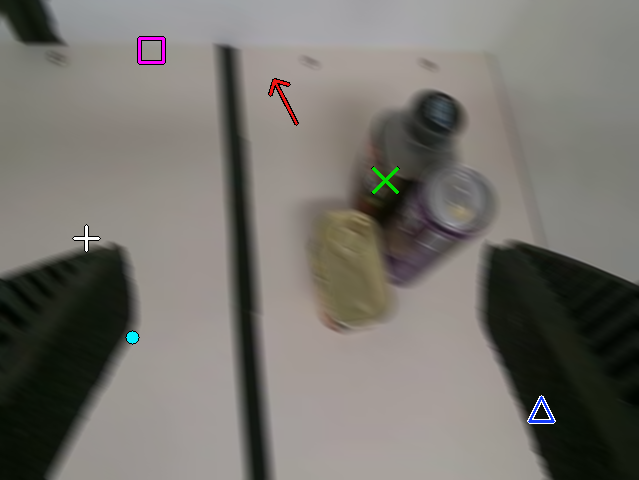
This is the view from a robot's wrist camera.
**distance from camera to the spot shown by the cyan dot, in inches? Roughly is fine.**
roughly 18 inches

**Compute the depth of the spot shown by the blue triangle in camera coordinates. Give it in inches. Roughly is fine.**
roughly 3 inches

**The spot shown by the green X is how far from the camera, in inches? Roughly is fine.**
roughly 17 inches

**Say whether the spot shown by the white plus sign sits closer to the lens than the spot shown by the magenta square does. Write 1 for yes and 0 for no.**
1

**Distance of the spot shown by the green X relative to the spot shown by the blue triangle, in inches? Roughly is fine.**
roughly 14 inches

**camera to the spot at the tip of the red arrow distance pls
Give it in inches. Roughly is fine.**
roughly 22 inches

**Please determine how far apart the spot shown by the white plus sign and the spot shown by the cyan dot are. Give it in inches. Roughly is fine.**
roughly 4 inches

